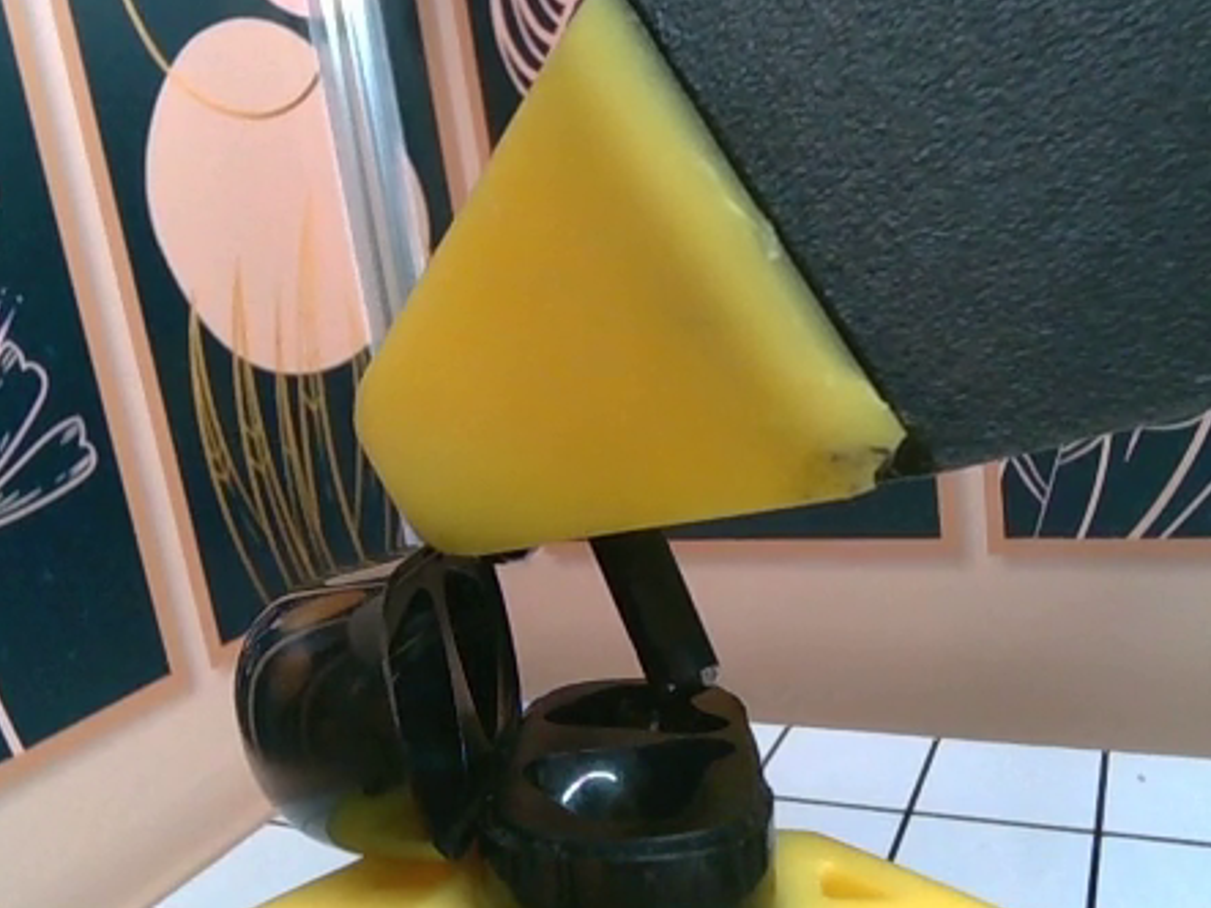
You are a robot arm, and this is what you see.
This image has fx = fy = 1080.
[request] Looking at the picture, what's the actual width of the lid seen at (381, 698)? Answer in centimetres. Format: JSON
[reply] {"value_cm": 2.2}
